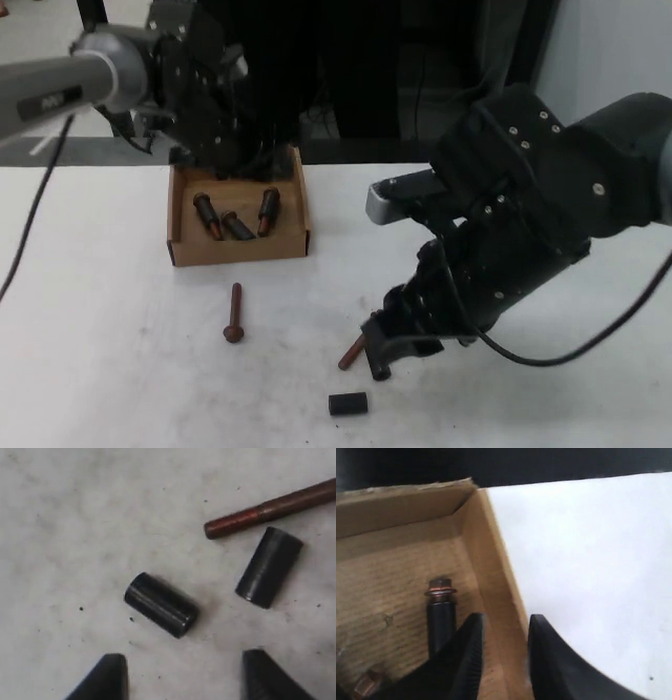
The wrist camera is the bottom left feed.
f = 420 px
The depth of the bolt at 288,507 is 7.4 inches.
The point at 157,685 is at a depth of 8.5 inches.
The distance between the lens and the point at 36,517 is 9.3 inches.
distance from the bolt at 288,507 to the point at 240,697 is roughly 3.6 inches
